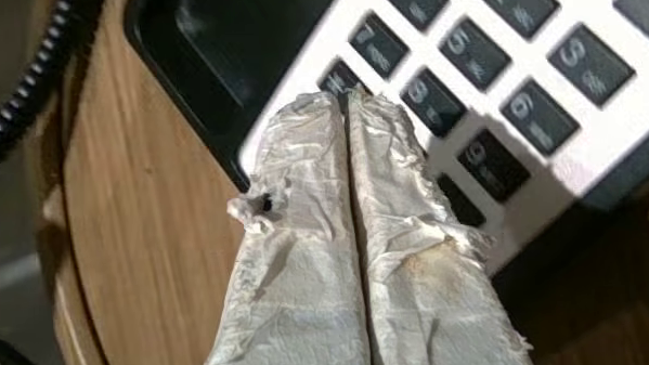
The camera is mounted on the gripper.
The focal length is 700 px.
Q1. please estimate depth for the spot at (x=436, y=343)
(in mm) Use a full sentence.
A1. The spot at (x=436, y=343) is at a depth of 79 millimeters.

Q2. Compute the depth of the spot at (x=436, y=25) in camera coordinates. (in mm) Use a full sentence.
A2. Relative to the camera, the spot at (x=436, y=25) sits at a depth of 163 millimeters.

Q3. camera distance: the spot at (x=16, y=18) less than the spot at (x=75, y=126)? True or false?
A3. False

